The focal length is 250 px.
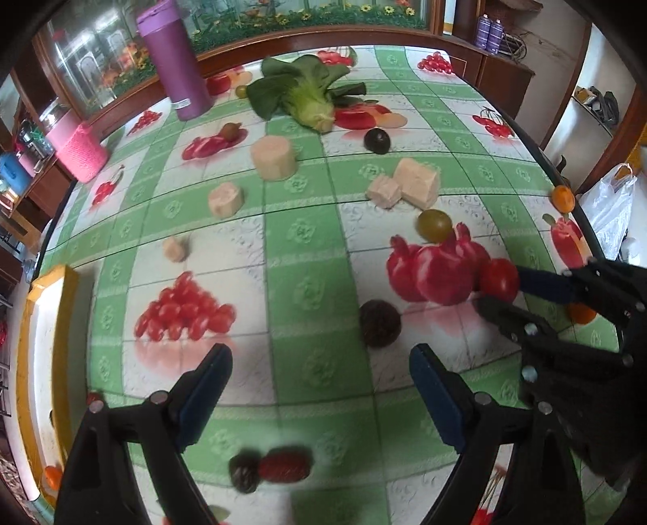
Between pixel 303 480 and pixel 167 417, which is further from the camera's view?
pixel 303 480

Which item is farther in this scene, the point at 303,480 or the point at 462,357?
the point at 462,357

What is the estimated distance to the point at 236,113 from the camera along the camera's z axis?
10.85 inches

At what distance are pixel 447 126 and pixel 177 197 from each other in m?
0.32

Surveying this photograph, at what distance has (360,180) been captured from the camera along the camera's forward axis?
0.655 feet

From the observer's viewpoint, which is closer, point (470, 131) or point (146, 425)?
point (146, 425)

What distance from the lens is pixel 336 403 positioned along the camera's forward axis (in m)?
0.13

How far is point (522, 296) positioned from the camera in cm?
14.6

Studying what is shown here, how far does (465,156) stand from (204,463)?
0.36 metres

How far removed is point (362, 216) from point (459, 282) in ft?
0.28

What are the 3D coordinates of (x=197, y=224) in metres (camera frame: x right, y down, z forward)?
(-0.107, -0.046, 0.195)

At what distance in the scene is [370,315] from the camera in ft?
0.44

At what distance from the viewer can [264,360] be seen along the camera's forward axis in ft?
0.48

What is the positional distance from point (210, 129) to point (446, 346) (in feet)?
1.16

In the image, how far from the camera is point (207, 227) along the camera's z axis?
0.19m

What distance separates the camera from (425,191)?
0.16m

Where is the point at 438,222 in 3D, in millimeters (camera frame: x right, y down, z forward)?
(82, -38, 155)

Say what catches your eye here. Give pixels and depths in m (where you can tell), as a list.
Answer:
- dark wrinkled round fruit (380, 324): 0.133 m
- small dark fruit (244, 470): 0.105 m
- orange fruit (53, 476)
- yellow-rimmed tray (50, 315)
